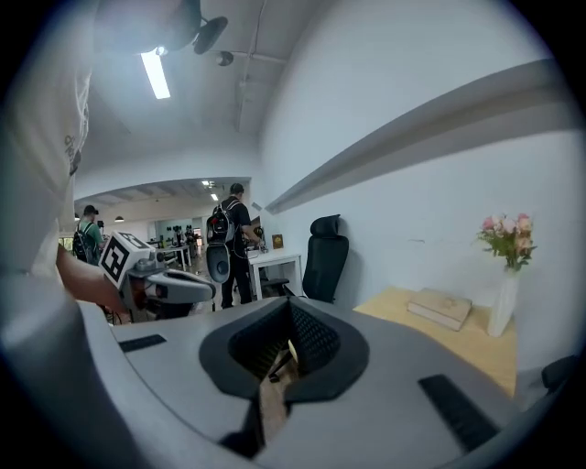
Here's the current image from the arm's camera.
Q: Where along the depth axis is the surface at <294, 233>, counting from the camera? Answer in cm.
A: roughly 176.7 centimeters
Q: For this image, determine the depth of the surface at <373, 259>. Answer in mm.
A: roughly 758 millimeters
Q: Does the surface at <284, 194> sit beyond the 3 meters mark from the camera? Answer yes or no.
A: no
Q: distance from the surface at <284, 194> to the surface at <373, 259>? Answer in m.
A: roughly 1.200 meters
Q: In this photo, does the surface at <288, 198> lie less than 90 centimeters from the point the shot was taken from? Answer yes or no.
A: no
